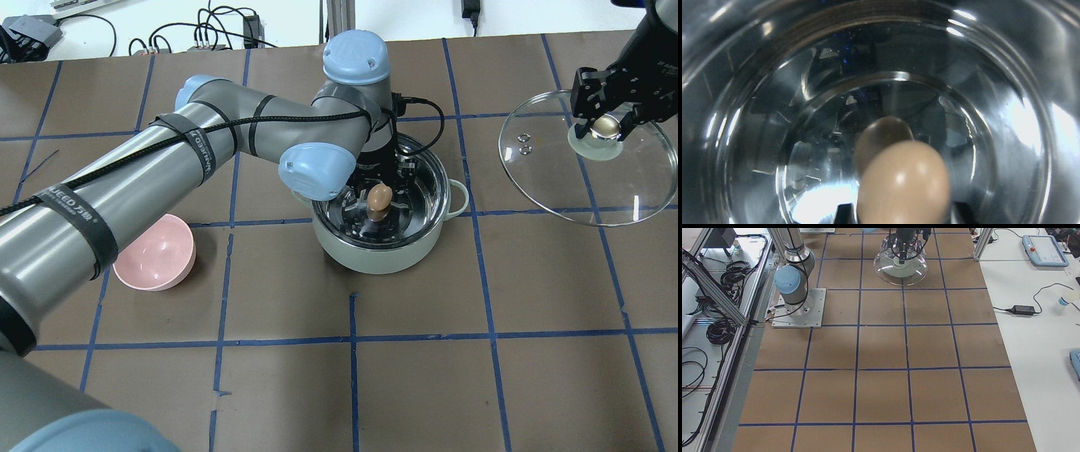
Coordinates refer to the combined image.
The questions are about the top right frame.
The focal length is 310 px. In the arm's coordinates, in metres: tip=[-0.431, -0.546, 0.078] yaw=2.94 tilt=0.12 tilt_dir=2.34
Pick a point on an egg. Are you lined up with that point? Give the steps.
Egg: pixel (903, 196)
Spot straight below the gripper: (901, 222)
Offset right in the picture ≈ -0.003 m
Offset up in the picture ≈ 0.025 m
Picture right, in the arm's axes = (cos(yaw), sin(yaw)) = (cos(2.94), sin(2.94)) = (-0.980, 0.200)
Picture up, in the arm's axes = (-sin(yaw), cos(yaw)) = (-0.200, -0.980)
Move = offset right × picture right + offset up × picture up = -0.003 × (-0.980, 0.200) + 0.025 × (-0.200, -0.980) = (-0.002, -0.025) m
Goal = tip + move = (-0.431, -0.546) + (-0.002, -0.025) = (-0.433, -0.571) m
Length of the move = √((-0.002)² + (-0.025)²) = 0.025 m
Lined up (within 0.02 m)? 0.025 ≥ 0.02, so no
